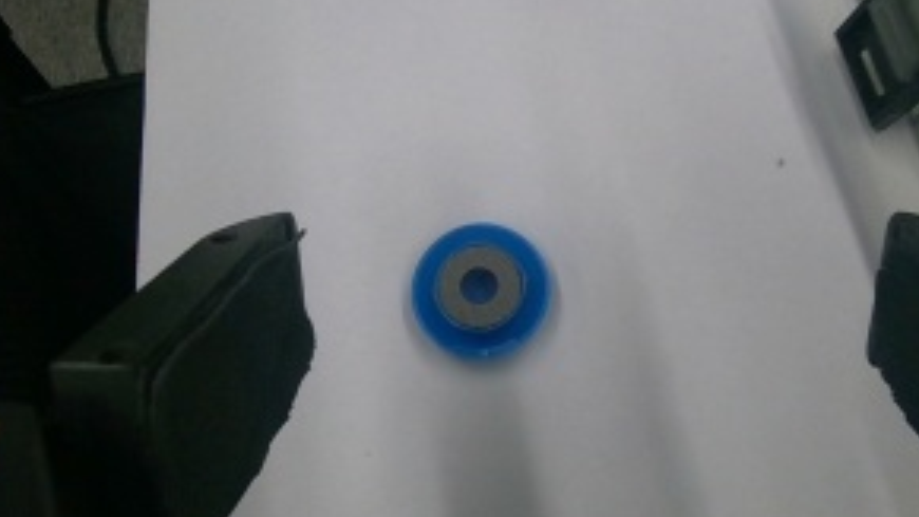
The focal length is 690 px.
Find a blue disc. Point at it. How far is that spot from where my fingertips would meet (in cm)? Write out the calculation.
Where the fingertips would meet: pixel (579, 243), depth ≈ 11.2 cm
Blue disc: pixel (483, 274), depth ≈ 14.8 cm
Forward = object depth - fingertip depth = 14.8 - 11.2 = 3.6 cm
Right of the fingertips ≈ -1.8 cm
Down from the fingertips ≈ 0.9 cm
Total distance = √(forward² + right² + down²) = √(3.6² + (-1.8)² + 0.9²) = 4.1 cm
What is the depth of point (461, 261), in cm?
14.7
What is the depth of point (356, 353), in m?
0.15
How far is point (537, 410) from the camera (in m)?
0.14
